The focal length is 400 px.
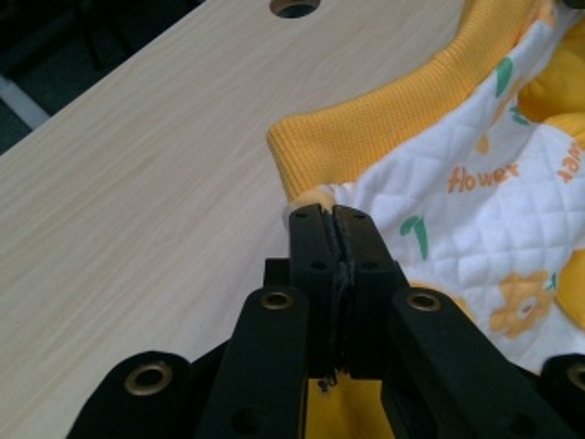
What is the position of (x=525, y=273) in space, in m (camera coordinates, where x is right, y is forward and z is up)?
(0.071, 0.120, -0.016)

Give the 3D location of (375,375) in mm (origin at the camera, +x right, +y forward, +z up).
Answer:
(17, 82, -33)

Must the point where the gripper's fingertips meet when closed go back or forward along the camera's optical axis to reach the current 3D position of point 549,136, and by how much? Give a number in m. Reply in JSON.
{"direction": "forward", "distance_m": 0.028}

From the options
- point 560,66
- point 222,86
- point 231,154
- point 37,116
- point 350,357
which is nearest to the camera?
point 350,357

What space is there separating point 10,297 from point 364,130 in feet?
0.855

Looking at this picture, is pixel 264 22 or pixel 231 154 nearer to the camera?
pixel 231 154

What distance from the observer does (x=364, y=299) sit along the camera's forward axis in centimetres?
7.9

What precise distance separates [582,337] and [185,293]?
0.222 m

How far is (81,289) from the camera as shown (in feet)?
0.844

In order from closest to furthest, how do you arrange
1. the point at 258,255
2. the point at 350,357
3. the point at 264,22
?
the point at 350,357 < the point at 258,255 < the point at 264,22

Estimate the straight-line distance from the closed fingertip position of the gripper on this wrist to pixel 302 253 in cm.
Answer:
2.9

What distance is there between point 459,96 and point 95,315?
0.772 ft

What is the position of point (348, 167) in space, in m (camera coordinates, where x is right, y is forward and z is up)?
(0.018, 0.130, 0.017)

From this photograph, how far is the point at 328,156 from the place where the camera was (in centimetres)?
12.7

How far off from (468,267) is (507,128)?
0.198ft

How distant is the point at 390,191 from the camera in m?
0.122

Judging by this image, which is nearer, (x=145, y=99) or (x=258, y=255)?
(x=258, y=255)

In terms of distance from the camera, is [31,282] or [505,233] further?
[31,282]

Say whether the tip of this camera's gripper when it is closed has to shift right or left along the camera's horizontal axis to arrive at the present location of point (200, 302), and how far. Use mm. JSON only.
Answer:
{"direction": "left", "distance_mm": 67}

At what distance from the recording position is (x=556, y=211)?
12.5 cm

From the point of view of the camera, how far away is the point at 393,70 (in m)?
0.322

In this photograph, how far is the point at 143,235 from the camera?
27.3 centimetres

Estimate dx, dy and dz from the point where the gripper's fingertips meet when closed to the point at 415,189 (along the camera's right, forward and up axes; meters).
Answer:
(0.028, 0.008, 0.017)

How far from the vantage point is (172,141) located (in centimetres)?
31.3

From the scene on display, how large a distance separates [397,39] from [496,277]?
0.928 feet

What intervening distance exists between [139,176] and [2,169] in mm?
122

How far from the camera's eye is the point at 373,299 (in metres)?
0.079
